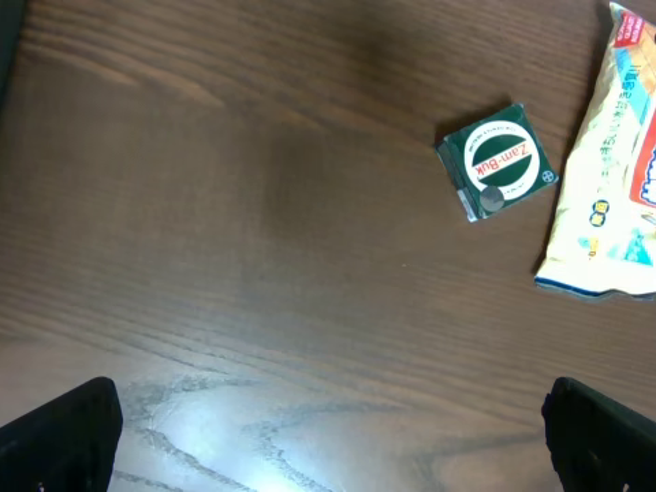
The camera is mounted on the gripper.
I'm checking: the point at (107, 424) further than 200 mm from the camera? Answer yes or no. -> no
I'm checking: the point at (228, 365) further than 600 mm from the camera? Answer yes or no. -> no
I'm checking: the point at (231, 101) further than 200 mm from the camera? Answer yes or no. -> yes
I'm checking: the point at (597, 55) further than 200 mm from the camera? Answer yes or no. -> yes
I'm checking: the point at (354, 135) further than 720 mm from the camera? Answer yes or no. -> no
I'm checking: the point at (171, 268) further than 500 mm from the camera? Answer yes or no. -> no
